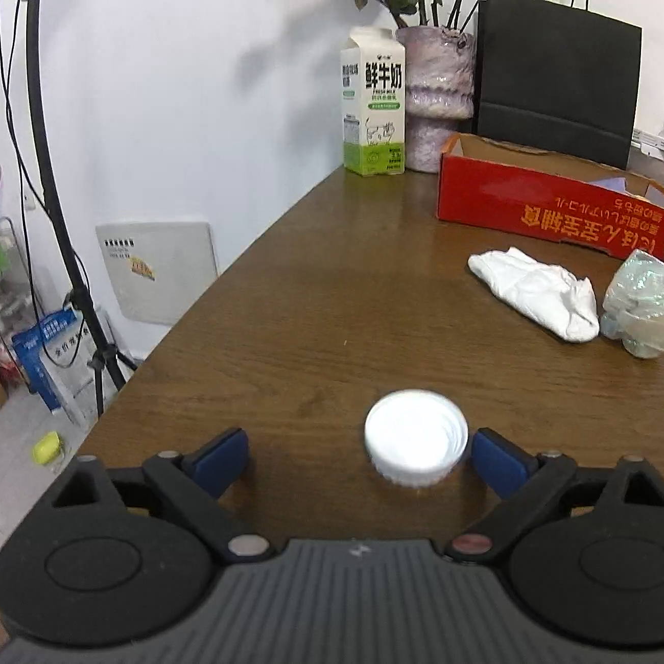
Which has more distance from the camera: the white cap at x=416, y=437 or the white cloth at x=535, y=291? The white cloth is further away.
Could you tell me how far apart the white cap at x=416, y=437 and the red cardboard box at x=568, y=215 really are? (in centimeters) About 30.3 cm apart.
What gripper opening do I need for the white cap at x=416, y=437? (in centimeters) 4.1 cm
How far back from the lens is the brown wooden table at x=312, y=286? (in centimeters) Roughly 26.7 cm.
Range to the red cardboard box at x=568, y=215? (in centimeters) About 32.3 cm.
